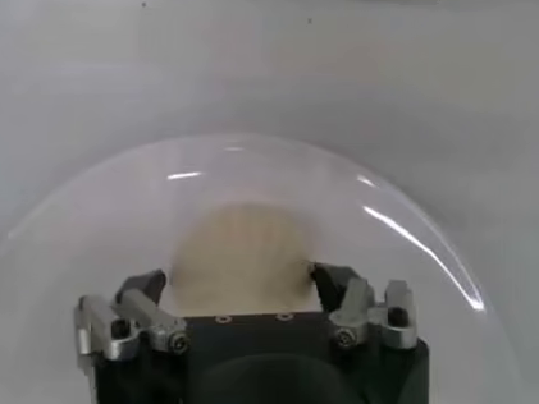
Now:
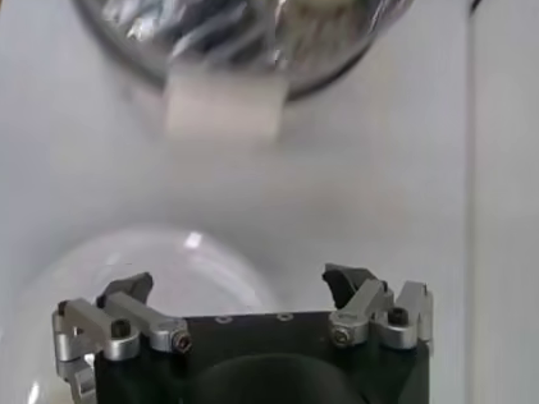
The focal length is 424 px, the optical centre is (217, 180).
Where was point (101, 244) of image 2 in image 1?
[139, 172]
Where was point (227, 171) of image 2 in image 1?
[351, 46]
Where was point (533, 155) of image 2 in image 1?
out of view
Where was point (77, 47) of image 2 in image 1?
out of view
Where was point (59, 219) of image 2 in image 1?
[64, 134]
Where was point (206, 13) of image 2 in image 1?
out of view
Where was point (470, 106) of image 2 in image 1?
out of view
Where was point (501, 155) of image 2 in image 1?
out of view
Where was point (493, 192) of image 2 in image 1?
out of view
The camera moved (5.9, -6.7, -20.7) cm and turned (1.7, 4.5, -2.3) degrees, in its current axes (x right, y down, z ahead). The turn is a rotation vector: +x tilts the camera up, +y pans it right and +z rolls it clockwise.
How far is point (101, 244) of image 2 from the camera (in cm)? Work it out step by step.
In image 1: (139, 172)
Lens distortion: small
Without the rotation = (139, 172) rotated by (-1.7, -4.5, 2.3) degrees = (104, 181)
Parallax in y = 181 - 244 = -63 px
Pixels from centre = 181 - 180 = 1 px
Depth = (focal length * move down - pixels from centre * move ahead) / parallax = (424 * (-6.7) - 1 * (-20.7)) / (-63) = (-2840.8 - (-20.7)) / (-63) = -2820.1 / (-63) = 44.8 cm
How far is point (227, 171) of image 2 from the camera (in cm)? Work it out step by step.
In image 1: (351, 46)
Lens distortion: small
Without the rotation = (351, 46) rotated by (-1.7, -4.5, 2.3) degrees = (319, 67)
Parallax in y = 67 - 171 = -104 px
Pixels from centre = 67 - 180 = -113 px
Depth = (focal length * move down - pixels from centre * move ahead) / parallax = (424 * (-6.7) - (-113) * (-20.7)) / (-104) = (-2840.8 - 2339.1) / (-104) = -5179.9 / (-104) = 49.8 cm
